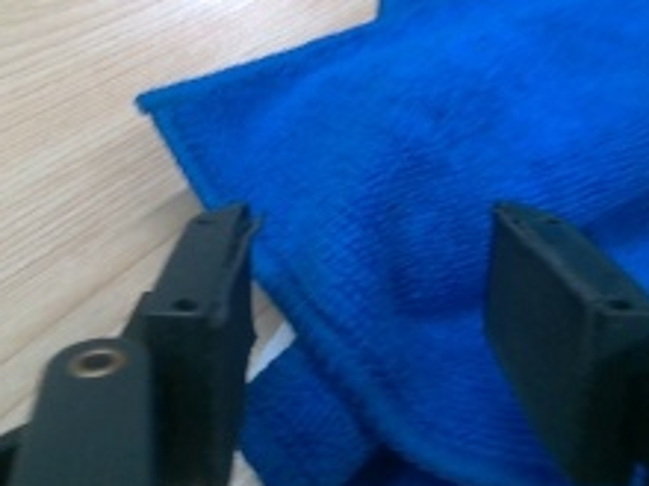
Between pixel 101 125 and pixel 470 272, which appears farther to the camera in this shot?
pixel 101 125

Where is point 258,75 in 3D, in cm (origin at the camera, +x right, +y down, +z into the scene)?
(-1.6, -4.1, 15.6)

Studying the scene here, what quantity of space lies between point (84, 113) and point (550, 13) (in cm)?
12.5

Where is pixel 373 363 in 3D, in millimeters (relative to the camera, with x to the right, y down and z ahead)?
(7, 18, 99)

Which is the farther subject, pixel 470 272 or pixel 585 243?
pixel 470 272

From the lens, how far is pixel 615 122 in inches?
4.81

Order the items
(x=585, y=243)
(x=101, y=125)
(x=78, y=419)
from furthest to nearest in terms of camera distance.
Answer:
1. (x=101, y=125)
2. (x=585, y=243)
3. (x=78, y=419)

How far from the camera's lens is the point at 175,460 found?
0.07 meters

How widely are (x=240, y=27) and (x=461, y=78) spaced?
80 mm

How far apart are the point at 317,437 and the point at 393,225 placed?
0.116 ft

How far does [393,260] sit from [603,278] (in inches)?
1.42

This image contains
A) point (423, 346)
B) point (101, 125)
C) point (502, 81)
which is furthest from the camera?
point (101, 125)

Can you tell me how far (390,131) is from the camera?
0.12 meters

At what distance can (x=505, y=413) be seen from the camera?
0.10 m

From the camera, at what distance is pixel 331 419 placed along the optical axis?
0.321 ft

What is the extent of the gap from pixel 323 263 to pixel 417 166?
25 mm

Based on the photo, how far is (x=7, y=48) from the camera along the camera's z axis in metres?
0.19

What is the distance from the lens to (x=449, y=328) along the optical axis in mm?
107

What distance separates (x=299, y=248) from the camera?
0.11m

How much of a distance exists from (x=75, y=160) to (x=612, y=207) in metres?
0.13

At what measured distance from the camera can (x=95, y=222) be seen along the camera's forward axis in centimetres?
15.9

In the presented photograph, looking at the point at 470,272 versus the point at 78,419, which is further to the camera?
the point at 470,272

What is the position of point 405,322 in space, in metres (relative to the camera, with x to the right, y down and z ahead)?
(0.013, 0.013, 0.103)
